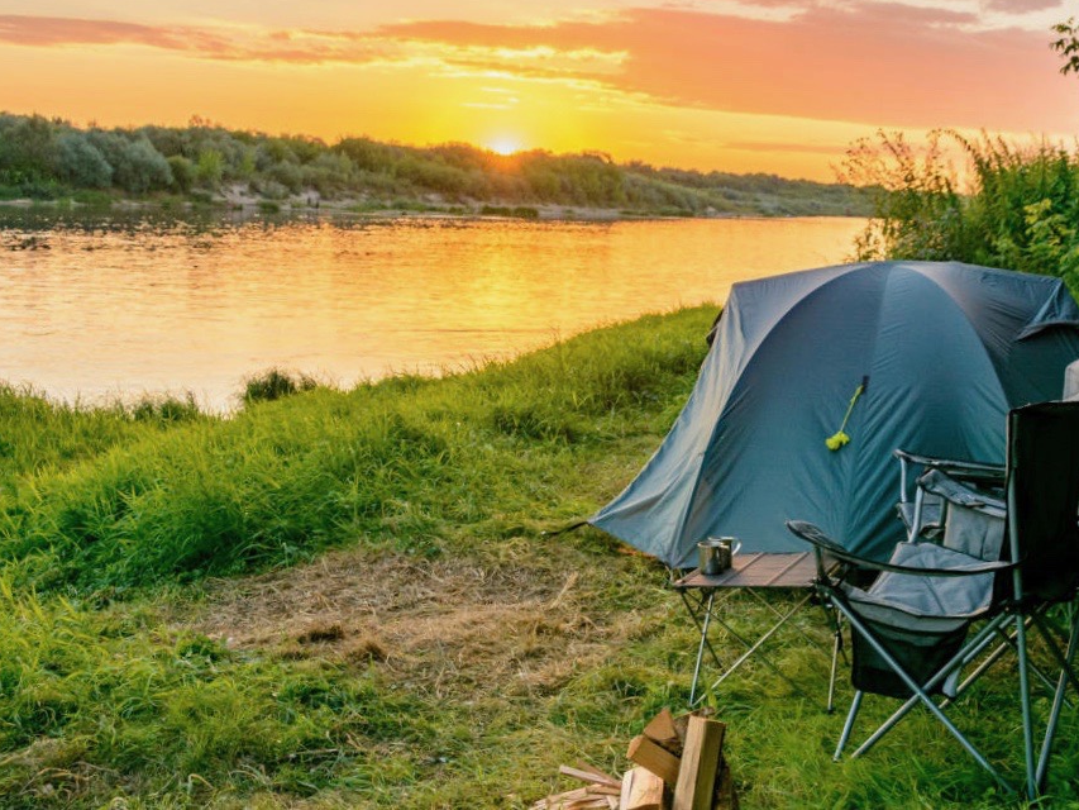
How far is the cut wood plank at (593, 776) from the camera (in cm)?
337.5
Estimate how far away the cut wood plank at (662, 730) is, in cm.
311.1
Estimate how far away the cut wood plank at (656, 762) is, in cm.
301.4
